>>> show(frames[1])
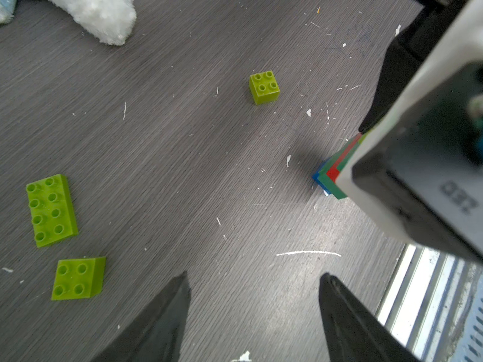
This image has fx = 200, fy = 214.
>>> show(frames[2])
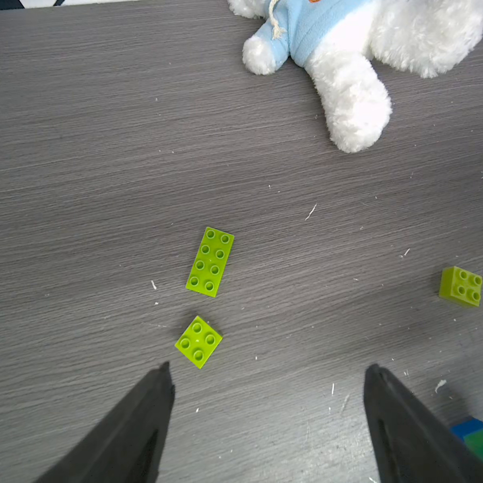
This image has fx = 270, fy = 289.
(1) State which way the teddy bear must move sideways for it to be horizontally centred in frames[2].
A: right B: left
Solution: B
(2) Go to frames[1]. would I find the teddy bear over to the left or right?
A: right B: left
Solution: B
